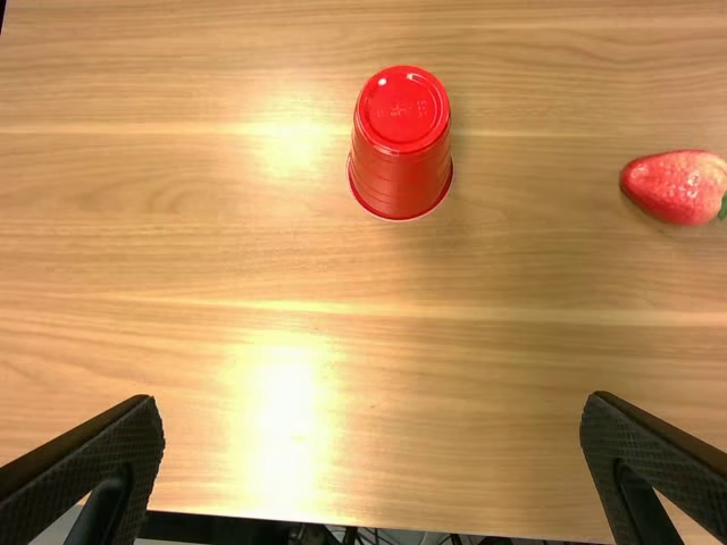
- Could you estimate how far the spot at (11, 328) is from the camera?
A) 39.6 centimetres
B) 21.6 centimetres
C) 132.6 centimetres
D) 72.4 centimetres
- A) 39.6 centimetres
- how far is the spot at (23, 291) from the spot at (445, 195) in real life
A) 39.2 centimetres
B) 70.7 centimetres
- A) 39.2 centimetres
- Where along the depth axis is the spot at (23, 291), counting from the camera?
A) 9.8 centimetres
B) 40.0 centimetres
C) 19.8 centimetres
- B) 40.0 centimetres
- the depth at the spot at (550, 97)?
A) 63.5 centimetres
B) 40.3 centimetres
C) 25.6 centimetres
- B) 40.3 centimetres
